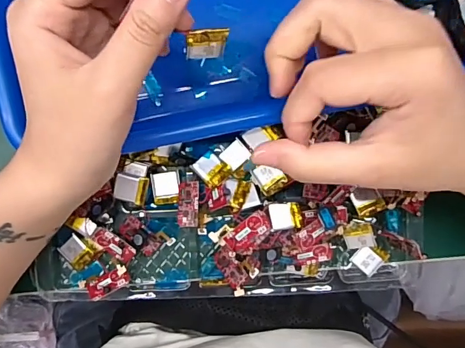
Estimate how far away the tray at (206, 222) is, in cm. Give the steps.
Edges: (53, 238), (423, 224)
Actual span ≈ 24.7 cm
Span in pixels = √((423 − 53)² + (238 − 224)²) = 370 px
Focal length ≈ 420 px
Distance from the camera = focal length × actual span / span in pixels = 420 × 24.7 / 370 = 28.0 cm
